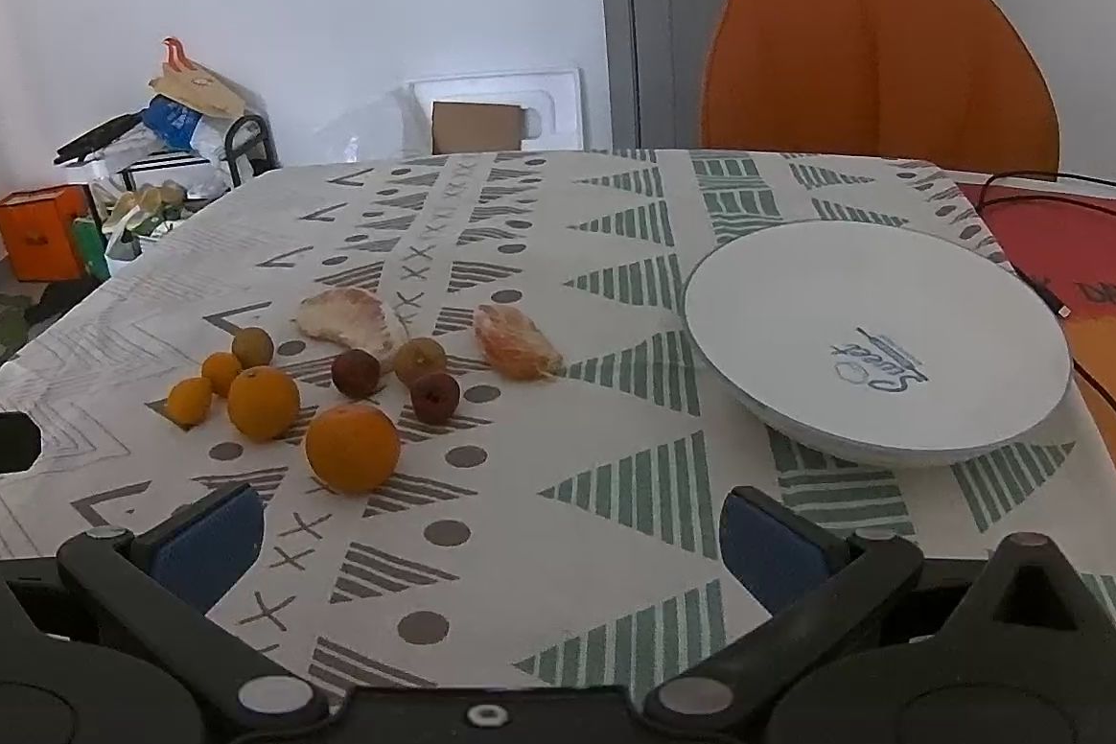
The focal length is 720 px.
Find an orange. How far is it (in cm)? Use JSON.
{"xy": [352, 439], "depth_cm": 30.3}
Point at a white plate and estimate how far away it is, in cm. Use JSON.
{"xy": [879, 344], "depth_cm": 34.8}
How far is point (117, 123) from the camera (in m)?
1.985
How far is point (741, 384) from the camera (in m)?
0.288
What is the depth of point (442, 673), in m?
0.229
